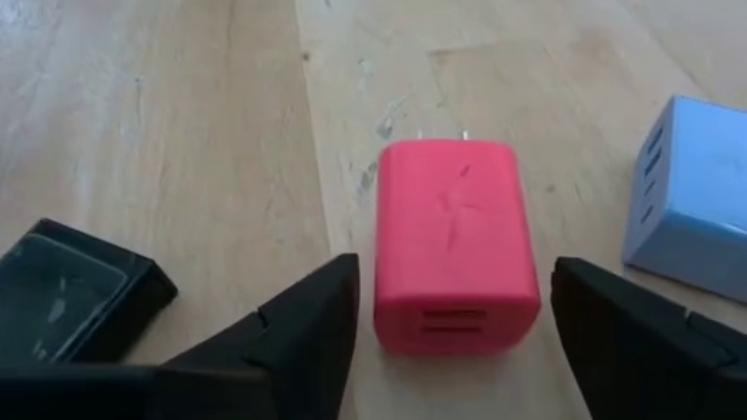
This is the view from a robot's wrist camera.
> does the gripper need to shift right to line up with the light blue block at x=744, y=226
Yes.
> Are my fingertips within 2.2 in of the red charger block at x=455, y=275?
Yes.
